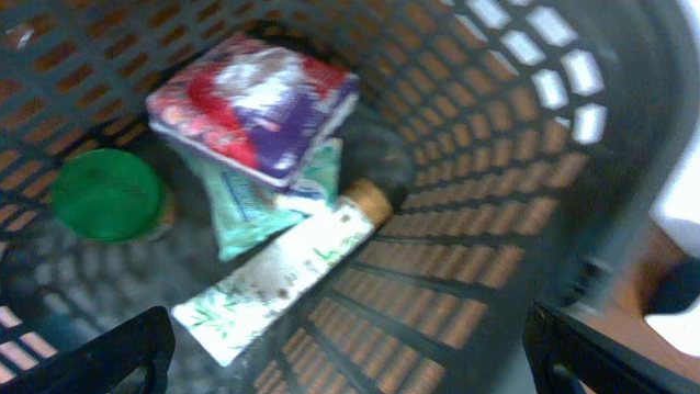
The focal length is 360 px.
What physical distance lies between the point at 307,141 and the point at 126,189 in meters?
0.14

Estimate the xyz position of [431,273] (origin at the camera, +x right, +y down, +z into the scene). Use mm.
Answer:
(57, 53, 246)

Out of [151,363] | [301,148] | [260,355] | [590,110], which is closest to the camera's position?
[151,363]

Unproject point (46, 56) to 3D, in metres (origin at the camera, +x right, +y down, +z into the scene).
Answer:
(-0.172, -0.080, 0.201)

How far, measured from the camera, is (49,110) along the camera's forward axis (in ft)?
0.75

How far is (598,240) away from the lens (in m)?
0.16

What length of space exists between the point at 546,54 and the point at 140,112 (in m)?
0.32

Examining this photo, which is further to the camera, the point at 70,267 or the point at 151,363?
the point at 70,267

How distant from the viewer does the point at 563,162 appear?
218 millimetres

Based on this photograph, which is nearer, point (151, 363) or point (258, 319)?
point (151, 363)

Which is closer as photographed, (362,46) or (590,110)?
(590,110)

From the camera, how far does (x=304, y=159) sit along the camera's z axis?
0.910 ft

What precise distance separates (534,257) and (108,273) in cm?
34.4

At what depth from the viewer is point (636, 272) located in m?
0.51

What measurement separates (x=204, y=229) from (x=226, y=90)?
143 mm

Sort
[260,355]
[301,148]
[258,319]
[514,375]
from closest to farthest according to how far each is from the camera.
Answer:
[514,375], [301,148], [258,319], [260,355]

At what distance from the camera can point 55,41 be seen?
19.8cm

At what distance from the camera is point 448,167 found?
0.34m

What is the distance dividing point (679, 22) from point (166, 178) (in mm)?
386

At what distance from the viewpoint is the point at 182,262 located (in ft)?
1.10

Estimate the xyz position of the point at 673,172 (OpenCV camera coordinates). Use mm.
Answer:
(148, -11, 161)

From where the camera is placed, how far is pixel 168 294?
330mm
